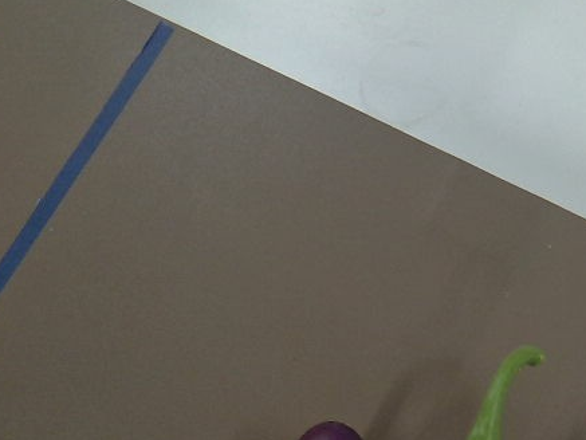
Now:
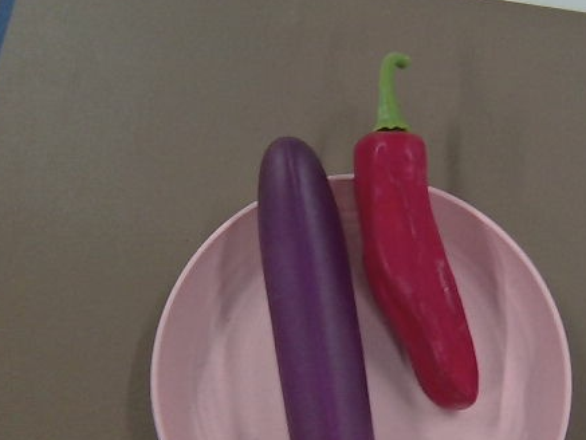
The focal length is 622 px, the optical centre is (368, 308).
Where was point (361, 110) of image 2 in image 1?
[466, 366]
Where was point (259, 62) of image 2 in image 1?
[368, 255]
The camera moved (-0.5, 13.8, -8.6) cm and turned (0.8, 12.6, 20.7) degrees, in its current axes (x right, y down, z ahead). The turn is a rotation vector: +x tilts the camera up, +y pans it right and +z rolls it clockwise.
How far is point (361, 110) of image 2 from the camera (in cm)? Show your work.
In image 1: (466, 366)
Lens distortion: small
Corrected for the turn = (466, 366) rotated by (-0.8, -12.6, -20.7) degrees = (347, 360)
Disparity in y = 360 − 110 = 250 px
Pixels from centre = 360 − 308 = 52 px
Depth = (focal length × move down − pixels from centre × move ahead) ÷ disparity = (622 × 13.8 − 52 × (-8.6)) ÷ 250 = (8583.6 − (-447.2)) ÷ 250 = 9030.8 ÷ 250 = 36.1 cm
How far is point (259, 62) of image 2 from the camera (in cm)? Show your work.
In image 1: (368, 255)
Lens distortion: small
Corrected for the turn = (368, 255) rotated by (-0.8, -12.6, -20.7) degrees = (214, 291)
Disparity in y = 291 − 62 = 229 px
Pixels from centre = 291 − 308 = -17 px
Depth = (focal length × move down − pixels from centre × move ahead) ÷ disparity = (622 × 13.8 − (-17) × (-8.6)) ÷ 229 = (8583.6 − 146.2) ÷ 229 = 8437.4 ÷ 229 = 36.8 cm
